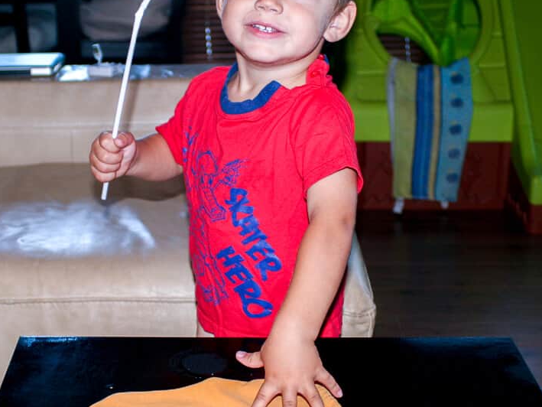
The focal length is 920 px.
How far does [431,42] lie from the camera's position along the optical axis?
3818 millimetres

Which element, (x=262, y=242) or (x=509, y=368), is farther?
(x=262, y=242)

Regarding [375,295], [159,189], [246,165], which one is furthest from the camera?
[375,295]

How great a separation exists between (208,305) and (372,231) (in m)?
2.08

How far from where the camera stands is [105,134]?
121 cm

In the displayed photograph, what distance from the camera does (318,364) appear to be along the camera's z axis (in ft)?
3.10

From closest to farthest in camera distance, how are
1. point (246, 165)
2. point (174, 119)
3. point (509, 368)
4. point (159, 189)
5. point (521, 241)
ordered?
1. point (509, 368)
2. point (246, 165)
3. point (174, 119)
4. point (159, 189)
5. point (521, 241)

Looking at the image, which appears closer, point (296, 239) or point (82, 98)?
point (296, 239)

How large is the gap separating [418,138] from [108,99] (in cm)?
145

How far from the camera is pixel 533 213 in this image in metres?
3.31

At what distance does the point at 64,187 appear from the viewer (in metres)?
2.19

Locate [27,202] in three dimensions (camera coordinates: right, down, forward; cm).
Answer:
(-55, 0, 209)

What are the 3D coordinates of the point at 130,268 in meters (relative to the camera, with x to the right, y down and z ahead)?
(-0.27, 0.12, 1.74)

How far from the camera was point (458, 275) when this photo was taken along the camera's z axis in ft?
9.63

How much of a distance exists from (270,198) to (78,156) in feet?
4.23

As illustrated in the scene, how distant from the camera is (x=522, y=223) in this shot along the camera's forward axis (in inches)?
134

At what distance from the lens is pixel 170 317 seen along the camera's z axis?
1.72m

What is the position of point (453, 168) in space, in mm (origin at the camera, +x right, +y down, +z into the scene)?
(676, -129, 3456)

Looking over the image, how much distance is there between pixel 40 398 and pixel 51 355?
3.7 inches

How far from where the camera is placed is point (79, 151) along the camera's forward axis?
2.37m

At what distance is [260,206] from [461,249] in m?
2.09

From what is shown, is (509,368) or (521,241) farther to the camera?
(521,241)

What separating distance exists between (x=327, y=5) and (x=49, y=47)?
8.66 feet
